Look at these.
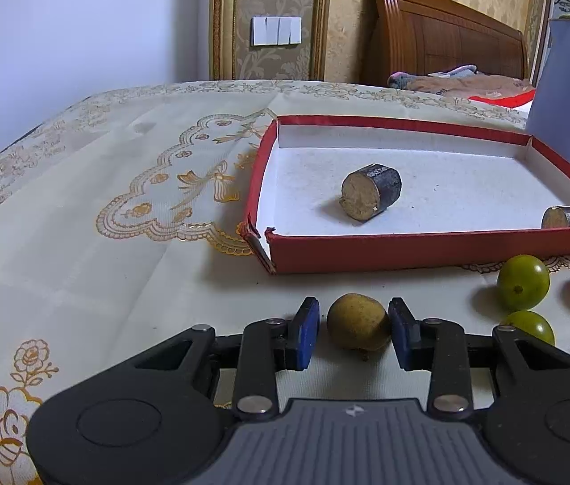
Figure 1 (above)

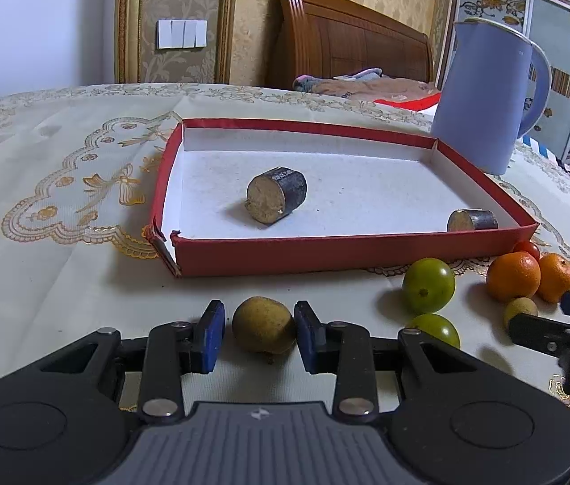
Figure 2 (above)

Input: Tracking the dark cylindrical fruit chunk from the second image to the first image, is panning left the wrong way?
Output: Yes.
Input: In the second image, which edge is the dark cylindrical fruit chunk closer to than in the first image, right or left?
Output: Left.
